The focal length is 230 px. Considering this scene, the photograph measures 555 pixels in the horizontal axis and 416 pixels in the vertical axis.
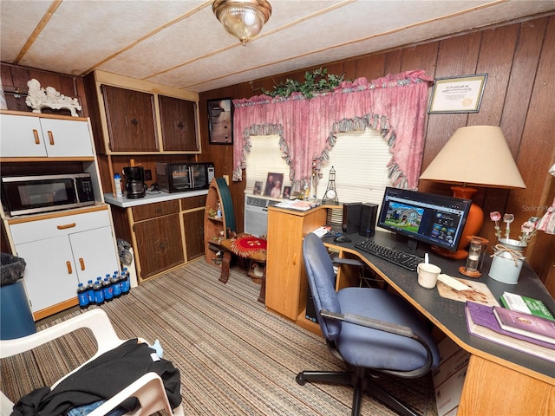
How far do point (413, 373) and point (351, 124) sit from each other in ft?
5.87

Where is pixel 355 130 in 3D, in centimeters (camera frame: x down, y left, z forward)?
(-69, -69, 206)

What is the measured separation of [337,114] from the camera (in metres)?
2.08

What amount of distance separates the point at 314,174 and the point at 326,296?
4.72 feet

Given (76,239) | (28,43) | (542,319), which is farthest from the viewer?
(76,239)

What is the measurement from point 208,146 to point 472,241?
120 inches

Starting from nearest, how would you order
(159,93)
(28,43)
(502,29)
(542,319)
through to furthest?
(542,319) < (502,29) < (28,43) < (159,93)

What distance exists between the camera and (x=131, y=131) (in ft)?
8.74

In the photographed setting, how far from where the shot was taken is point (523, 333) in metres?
0.84

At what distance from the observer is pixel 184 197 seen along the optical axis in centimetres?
289

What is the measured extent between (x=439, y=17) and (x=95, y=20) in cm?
210

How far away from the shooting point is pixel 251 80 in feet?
8.69

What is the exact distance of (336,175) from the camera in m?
2.24

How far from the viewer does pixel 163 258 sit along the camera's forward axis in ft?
9.26

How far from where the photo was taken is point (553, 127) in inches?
54.1

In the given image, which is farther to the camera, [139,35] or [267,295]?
[267,295]

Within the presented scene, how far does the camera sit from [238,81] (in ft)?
8.82

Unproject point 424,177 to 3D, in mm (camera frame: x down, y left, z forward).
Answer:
(-191, -913, 1433)

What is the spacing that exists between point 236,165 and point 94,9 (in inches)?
71.2

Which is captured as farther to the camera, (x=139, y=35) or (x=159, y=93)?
(x=159, y=93)

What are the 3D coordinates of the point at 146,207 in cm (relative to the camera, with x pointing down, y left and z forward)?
(0, 146, 256)

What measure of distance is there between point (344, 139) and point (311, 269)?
4.83 feet

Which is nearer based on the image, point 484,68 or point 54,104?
point 484,68
